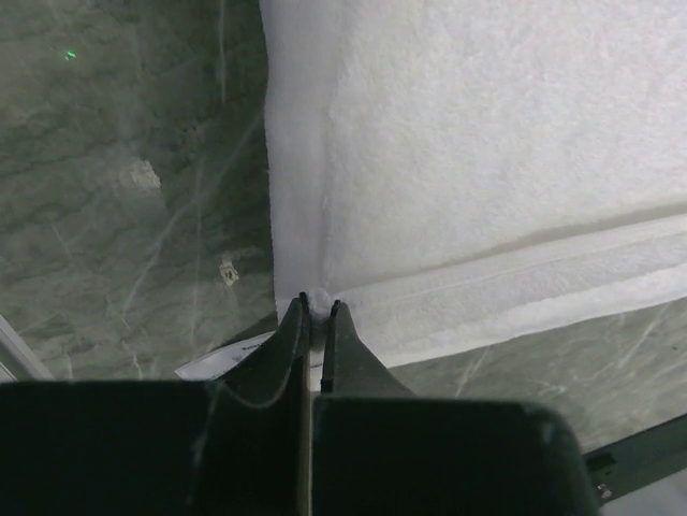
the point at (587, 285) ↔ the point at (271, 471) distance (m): 0.225
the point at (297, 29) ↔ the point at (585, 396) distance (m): 0.312
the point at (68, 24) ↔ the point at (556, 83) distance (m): 0.161
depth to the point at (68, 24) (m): 0.106
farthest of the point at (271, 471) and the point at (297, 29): point at (297, 29)
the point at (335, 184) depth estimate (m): 0.158
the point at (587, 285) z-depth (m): 0.229
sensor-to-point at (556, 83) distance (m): 0.159
